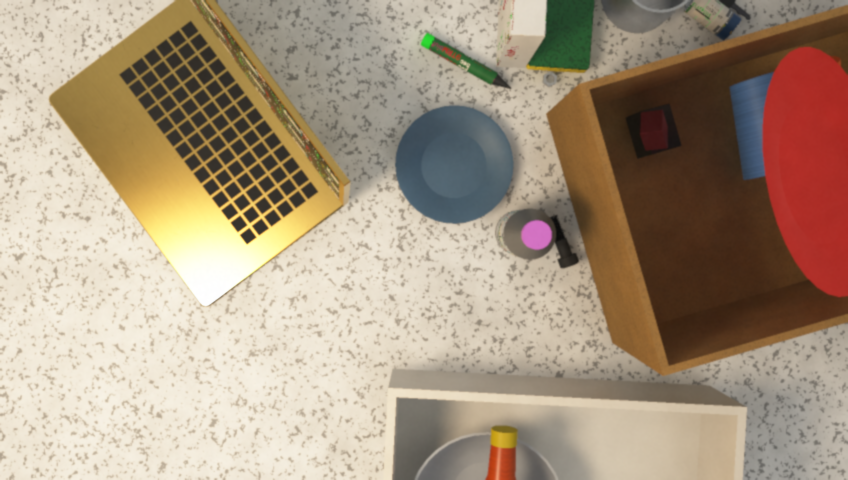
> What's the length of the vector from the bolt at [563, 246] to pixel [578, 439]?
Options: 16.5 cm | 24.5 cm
24.5 cm
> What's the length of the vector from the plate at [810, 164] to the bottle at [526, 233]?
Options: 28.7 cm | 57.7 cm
28.7 cm
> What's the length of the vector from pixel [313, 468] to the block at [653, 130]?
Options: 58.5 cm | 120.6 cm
58.5 cm
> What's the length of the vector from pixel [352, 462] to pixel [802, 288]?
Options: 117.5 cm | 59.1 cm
59.1 cm
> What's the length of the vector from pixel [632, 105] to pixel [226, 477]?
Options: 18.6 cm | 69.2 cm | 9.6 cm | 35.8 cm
69.2 cm
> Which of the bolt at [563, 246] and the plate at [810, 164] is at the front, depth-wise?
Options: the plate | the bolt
the plate
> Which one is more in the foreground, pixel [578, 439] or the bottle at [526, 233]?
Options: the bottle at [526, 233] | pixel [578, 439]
the bottle at [526, 233]
